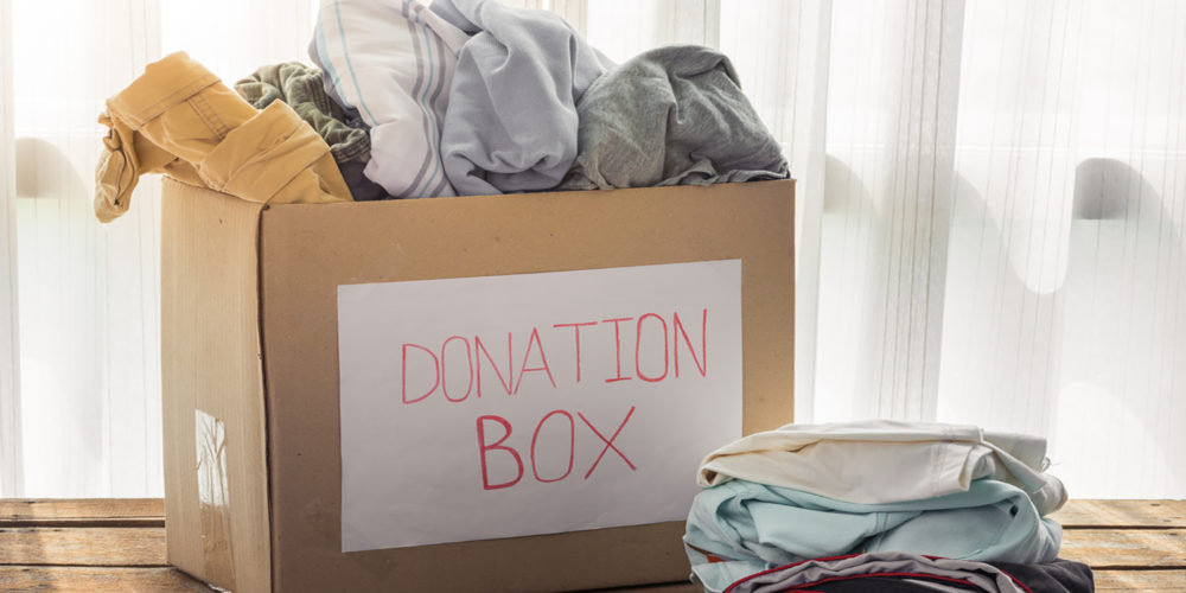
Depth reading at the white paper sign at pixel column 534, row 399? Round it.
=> 43 inches.
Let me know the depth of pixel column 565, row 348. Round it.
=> Its depth is about 43 inches.
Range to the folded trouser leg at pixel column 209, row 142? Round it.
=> It's about 40 inches away.
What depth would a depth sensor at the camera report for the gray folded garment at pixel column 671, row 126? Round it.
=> Looks like 44 inches.
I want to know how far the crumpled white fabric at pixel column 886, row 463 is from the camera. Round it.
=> About 38 inches.
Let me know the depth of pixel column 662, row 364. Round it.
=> Maybe 44 inches.
